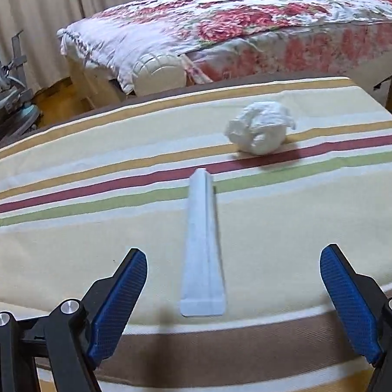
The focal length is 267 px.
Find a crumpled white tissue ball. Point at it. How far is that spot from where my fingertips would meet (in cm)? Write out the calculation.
Where the fingertips would meet: pixel (232, 252), depth ≈ 13.1 cm
Crumpled white tissue ball: pixel (260, 127), depth ≈ 18.2 cm
Forward = object depth - fingertip depth = 18.2 - 13.1 = 5.1 cm
Right of the fingertips ≈ 2.0 cm
Down from the fingertips ≈ -7.3 cm
Distance = √(forward² + right² + down²) = √(5.1² + 2.0² + (-7.3)²) = 9.1 cm
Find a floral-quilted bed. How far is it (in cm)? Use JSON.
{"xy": [272, 17], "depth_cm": 57.6}
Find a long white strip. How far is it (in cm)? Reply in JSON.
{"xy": [203, 239], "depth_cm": 14.8}
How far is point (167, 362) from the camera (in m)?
0.106
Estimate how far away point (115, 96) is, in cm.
64.0
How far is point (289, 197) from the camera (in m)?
0.171
